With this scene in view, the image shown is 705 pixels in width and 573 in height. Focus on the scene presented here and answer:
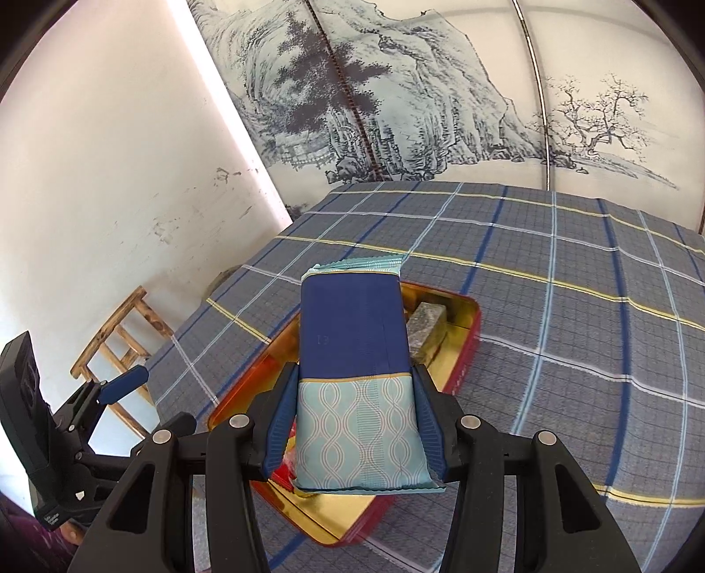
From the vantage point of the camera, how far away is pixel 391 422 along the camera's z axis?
0.328 feet

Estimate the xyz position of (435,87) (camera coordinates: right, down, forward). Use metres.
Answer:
(0.195, -0.508, 0.483)

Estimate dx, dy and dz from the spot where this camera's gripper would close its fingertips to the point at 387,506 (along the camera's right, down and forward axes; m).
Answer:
(0.025, 0.121, 0.032)

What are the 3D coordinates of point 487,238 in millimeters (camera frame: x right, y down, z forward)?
(200, -91, 366)

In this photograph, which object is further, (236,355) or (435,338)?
(236,355)

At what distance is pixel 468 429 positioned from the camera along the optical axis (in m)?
0.070

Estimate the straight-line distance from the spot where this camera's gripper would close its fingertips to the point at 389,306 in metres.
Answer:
0.037

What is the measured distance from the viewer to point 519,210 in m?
0.394

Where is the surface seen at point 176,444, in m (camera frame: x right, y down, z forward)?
(-0.055, 0.045, 0.062)

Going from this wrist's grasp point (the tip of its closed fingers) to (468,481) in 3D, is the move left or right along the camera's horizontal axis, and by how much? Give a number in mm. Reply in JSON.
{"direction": "right", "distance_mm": 27}

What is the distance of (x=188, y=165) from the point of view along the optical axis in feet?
2.629

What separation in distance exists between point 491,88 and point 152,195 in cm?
109.4

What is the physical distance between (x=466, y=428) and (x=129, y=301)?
946 millimetres

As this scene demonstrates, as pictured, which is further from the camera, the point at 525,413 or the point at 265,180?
the point at 265,180

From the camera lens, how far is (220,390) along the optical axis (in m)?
0.314

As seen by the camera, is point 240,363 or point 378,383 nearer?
point 378,383

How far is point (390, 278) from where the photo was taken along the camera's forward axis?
145mm

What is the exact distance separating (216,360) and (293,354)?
0.497ft

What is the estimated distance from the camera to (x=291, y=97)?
0.669 m

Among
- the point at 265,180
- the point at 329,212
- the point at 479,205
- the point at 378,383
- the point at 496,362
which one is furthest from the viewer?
the point at 265,180

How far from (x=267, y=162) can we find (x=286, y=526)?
1.109m

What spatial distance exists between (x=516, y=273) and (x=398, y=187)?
1.304ft

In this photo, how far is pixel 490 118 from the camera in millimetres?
476

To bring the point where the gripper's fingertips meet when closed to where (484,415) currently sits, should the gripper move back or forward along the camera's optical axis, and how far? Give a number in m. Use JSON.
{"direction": "forward", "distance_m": 0.068}

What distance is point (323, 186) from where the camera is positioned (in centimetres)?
90.7

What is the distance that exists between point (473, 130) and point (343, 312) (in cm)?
64.3

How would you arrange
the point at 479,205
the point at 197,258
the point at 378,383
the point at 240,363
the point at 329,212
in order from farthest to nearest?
the point at 197,258 → the point at 329,212 → the point at 479,205 → the point at 240,363 → the point at 378,383
